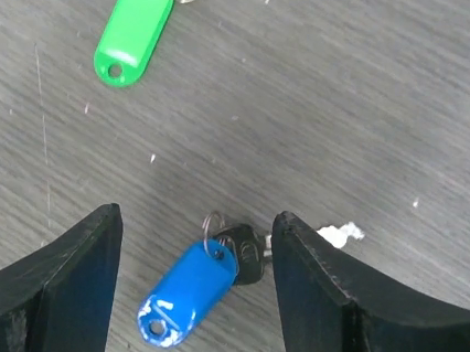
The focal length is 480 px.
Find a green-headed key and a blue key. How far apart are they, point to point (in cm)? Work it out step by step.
Green-headed key: pixel (142, 8), depth ≈ 19.3 cm
Blue key: pixel (194, 285), depth ≈ 17.6 cm
Offset across the image ≈ 11.0 cm
Depth offset = 19.3 - 17.6 = 1.7 cm
Distance = √(offset across the image² + depth offset²) = √(11.0² + 1.7²) = 11.1 cm
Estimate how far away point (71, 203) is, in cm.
19.6
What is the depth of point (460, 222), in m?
0.181
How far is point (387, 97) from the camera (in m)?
0.186
